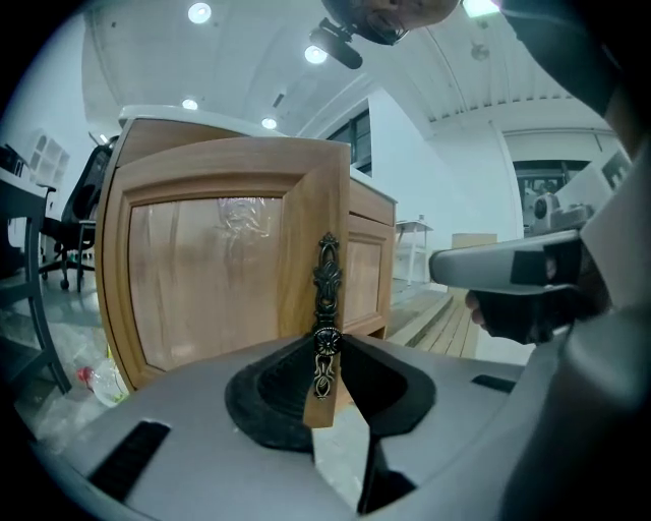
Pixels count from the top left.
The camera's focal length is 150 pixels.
<question>What's the depth of pixel x=376, y=288 in this frame?</question>
<answer>37 cm</answer>
<question>Is it pixel x=413, y=145 or pixel x=394, y=241 that's closer to the camera?</question>
<answer>Pixel x=394, y=241</answer>
<question>At what distance from the camera does the door panel located at x=214, y=274 appear?</question>
<answer>11 cm</answer>
<question>Given 500 cm, is pixel x=408, y=236 nearer the camera than that? Return a boolean.</question>
<answer>True</answer>
<question>Check whether the distance from the camera to pixel x=440, y=205 exceeds 91 cm. Return a boolean.</question>
<answer>True</answer>
<question>Depth of pixel x=398, y=141 from the viewer?</question>
<answer>235 cm</answer>
<question>What depth does the camera see pixel x=419, y=258 at?</question>
<answer>201 cm</answer>
<question>Distance of pixel x=440, y=205 relative to the door panel located at x=214, y=274?</question>
<answer>268 cm</answer>
